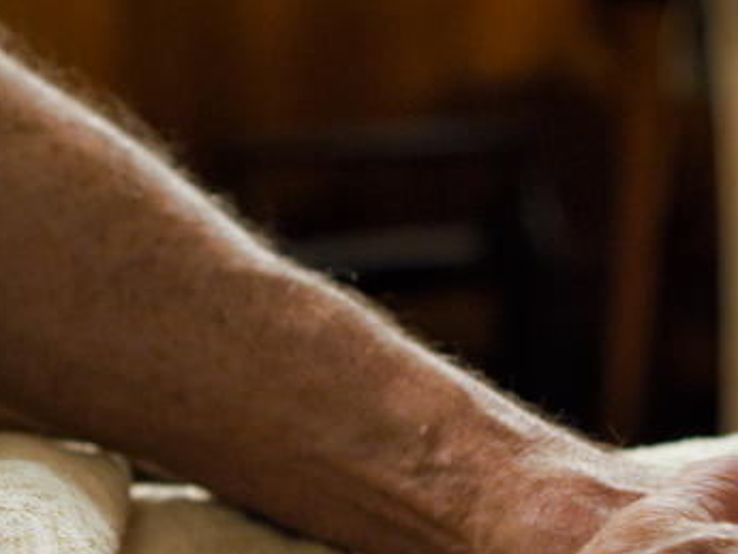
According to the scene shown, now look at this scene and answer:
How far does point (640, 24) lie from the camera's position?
245 centimetres

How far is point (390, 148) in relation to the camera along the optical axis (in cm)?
279

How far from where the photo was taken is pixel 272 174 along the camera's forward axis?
2974mm

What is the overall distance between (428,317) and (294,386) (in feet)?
7.45

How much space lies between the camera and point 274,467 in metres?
0.77

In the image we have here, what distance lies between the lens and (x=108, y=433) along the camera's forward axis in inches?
31.6

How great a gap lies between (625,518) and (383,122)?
2.44 metres

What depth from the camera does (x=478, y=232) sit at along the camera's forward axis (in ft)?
10.0

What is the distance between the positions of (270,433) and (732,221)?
1.28 m

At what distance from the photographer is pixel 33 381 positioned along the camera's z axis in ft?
2.64

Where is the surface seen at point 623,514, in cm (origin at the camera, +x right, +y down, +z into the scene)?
(8, 8, 63)

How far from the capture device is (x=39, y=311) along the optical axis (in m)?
0.80

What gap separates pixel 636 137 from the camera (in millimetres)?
2446

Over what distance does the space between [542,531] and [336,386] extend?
12 centimetres

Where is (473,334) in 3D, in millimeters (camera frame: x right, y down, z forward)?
(171, 94, 3100)

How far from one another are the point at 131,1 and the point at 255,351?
2.13m

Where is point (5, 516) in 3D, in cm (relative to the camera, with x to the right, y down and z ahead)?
(-12, 8, 64)
